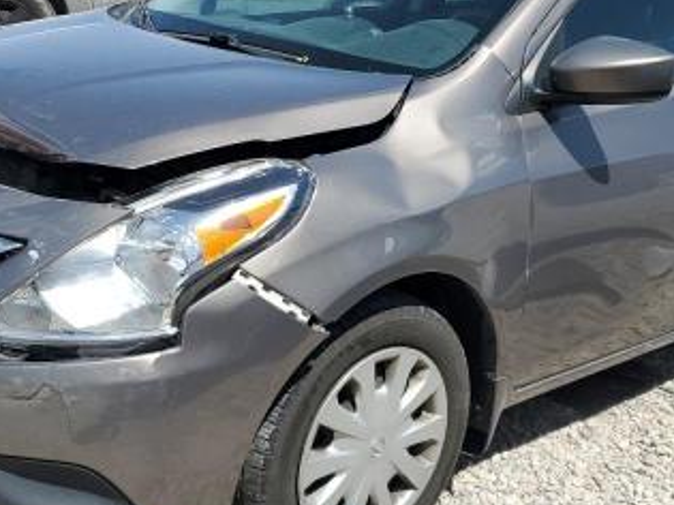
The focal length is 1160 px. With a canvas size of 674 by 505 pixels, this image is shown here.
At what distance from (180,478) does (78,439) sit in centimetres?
26

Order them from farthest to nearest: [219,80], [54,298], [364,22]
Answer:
[364,22] → [219,80] → [54,298]

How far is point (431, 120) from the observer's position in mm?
2936

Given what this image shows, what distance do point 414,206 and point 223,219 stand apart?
1.69ft

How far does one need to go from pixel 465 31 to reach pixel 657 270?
995mm

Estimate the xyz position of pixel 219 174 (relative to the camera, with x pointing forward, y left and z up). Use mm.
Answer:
(2612, 264, 176)

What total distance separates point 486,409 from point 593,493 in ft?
1.97

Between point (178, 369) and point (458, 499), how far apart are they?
1.32 metres

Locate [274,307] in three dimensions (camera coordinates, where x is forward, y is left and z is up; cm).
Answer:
(255, 14, -12)

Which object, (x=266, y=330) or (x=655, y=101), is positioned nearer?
(x=266, y=330)

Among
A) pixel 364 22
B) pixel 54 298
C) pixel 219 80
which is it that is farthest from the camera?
pixel 364 22

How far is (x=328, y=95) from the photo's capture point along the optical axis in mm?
2851

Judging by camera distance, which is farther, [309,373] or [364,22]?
[364,22]

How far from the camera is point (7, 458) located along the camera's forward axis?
8.13ft

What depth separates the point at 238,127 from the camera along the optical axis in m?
2.66

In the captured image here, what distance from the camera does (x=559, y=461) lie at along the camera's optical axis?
12.3 feet

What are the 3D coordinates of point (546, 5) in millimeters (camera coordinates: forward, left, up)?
(3229, -590, 696)

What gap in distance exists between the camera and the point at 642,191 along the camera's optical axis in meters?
3.40

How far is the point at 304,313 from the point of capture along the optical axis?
8.49ft

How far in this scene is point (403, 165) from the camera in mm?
2836

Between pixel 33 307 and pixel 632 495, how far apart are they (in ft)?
6.65

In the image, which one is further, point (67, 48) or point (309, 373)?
point (67, 48)

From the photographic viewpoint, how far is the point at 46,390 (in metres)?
2.40
